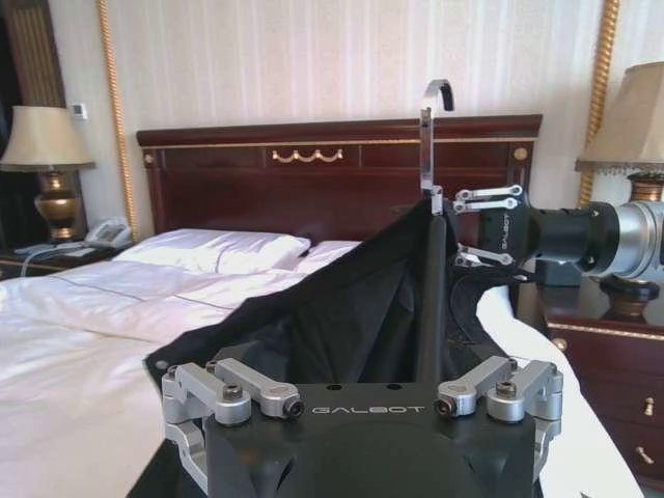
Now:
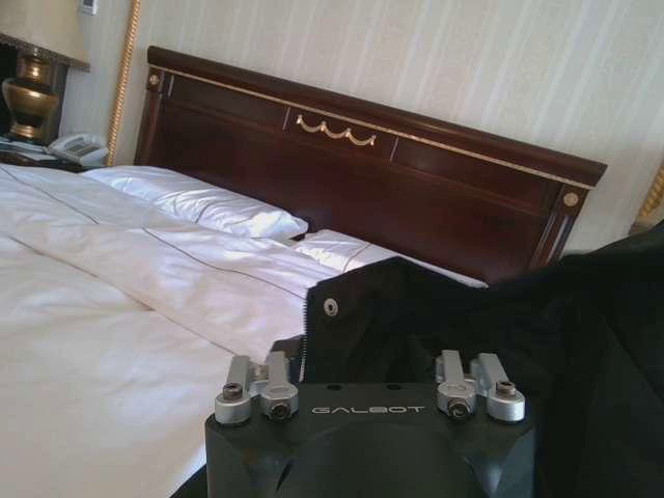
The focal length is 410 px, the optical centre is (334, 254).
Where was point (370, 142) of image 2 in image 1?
[339, 156]
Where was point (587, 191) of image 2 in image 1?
[532, 142]
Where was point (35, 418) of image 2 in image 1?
[143, 441]
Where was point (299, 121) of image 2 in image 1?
[275, 157]
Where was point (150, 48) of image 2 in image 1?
[138, 133]
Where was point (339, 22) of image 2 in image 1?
[282, 63]
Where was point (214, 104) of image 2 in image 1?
[202, 163]
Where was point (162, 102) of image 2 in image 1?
[161, 174]
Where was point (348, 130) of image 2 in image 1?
[316, 151]
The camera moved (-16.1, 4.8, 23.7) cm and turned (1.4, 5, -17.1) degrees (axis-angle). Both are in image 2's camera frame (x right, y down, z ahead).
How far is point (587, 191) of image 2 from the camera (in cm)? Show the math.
Match in image 1: (532, 142)
Lens distortion: small
Corrected for the turn = (532, 142) rotated by (-1.4, -5, 17.1) degrees = (511, 212)
Disparity in x = 511 - 587 = -76 px
Pixels from centre = 511 - 334 = 177 px
Depth = (focal length * move right - pixels from centre * move ahead) / disparity = (410 * (-16.1) - 177 * 23.7) / (-76) = (-6601 - 4194.9) / (-76) = -10795.9 / (-76) = 142.1 cm
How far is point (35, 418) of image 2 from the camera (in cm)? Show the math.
Match in image 1: (143, 441)
Lens distortion: small
Corrected for the turn = (143, 441) rotated by (-1.4, -5, 17.1) degrees = (44, 389)
Disparity in y = 389 - 418 = -29 px
Pixels from centre = 389 - 254 = 135 px
Depth = (focal length * move down - pixels from centre * move ahead) / disparity = (410 * 4.8 - 135 * 23.7) / (-29) = (1968 - 3199.5) / (-29) = -1231.5 / (-29) = 42.5 cm
